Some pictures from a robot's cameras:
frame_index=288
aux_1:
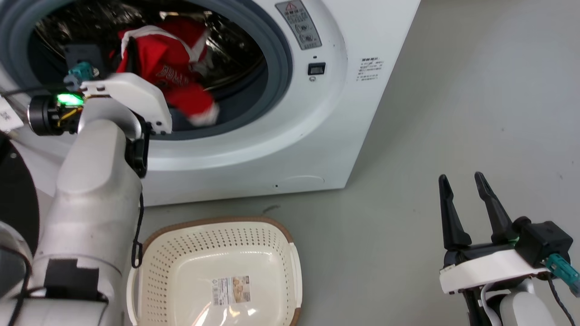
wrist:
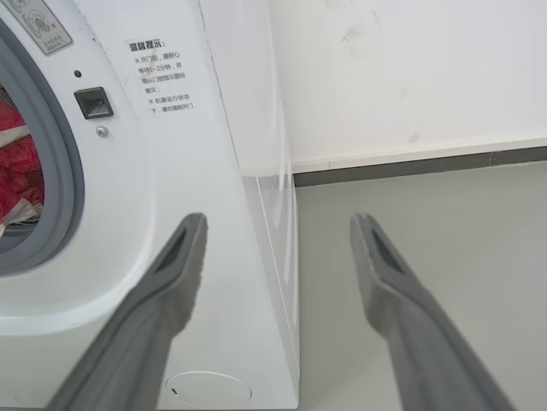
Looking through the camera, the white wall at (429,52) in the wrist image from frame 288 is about 29.9 inches away.
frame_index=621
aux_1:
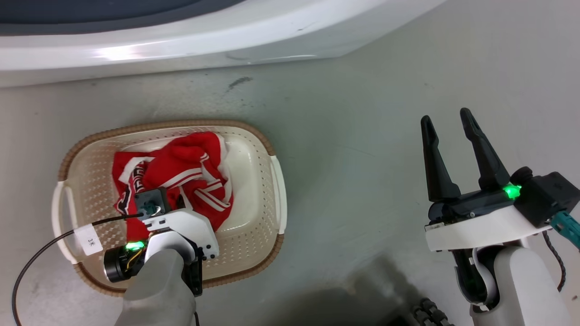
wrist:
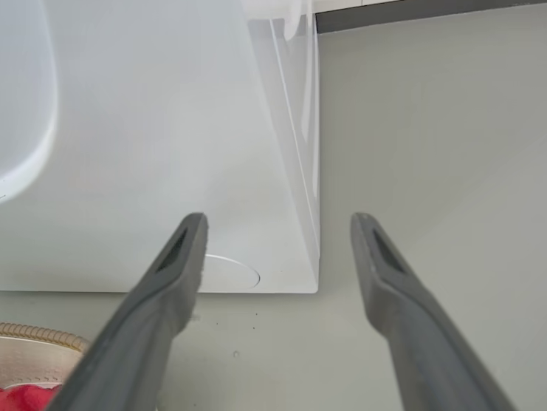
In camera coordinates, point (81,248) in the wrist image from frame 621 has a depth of 13.9 inches.
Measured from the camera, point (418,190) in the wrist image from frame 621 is 19.9 inches away.
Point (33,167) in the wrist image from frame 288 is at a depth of 15.3 inches.
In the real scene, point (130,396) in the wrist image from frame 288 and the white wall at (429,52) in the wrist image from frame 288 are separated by 33.8 inches, point to point.
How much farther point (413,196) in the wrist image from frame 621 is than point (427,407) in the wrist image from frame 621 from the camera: 17.1 inches.
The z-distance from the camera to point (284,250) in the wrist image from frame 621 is 13.0 inches.
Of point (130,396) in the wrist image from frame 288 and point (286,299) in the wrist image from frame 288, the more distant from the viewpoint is point (286,299) in the wrist image from frame 288.
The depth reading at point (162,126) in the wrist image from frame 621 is 8.2 inches.
